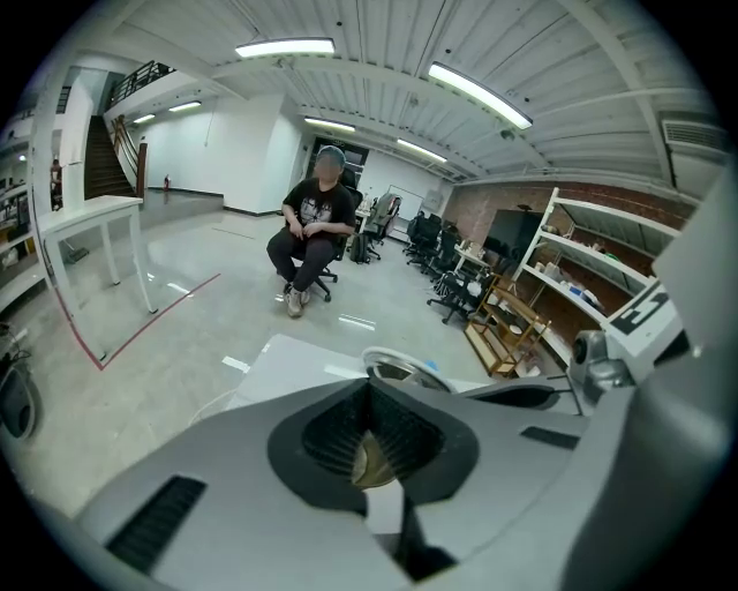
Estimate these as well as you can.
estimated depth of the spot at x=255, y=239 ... 2.24m
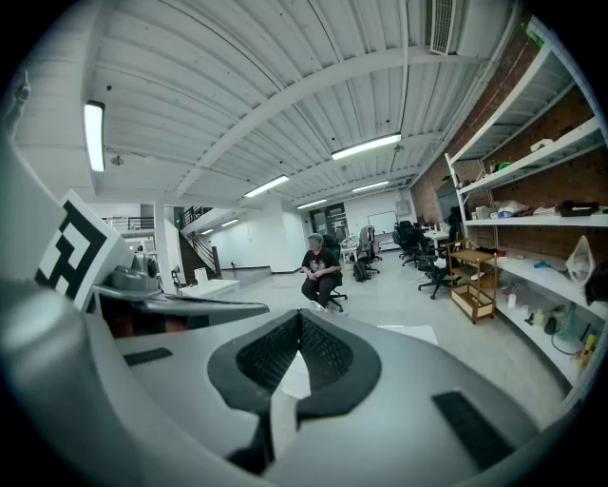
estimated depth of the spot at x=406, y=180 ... 4.30m
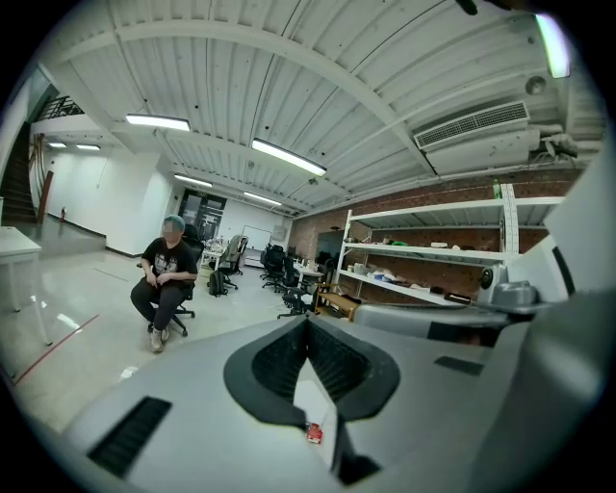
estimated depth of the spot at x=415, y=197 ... 1.86m
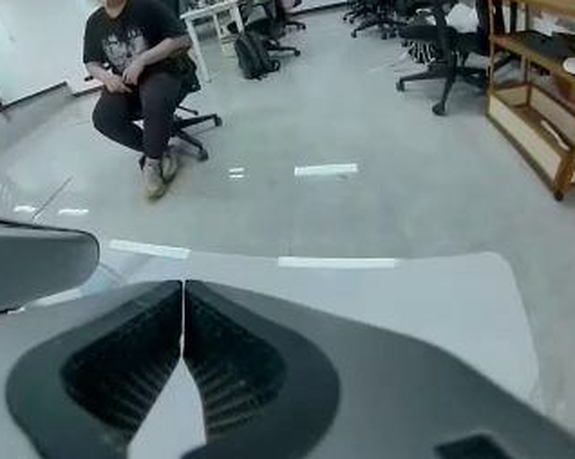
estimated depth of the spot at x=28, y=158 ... 1.88m
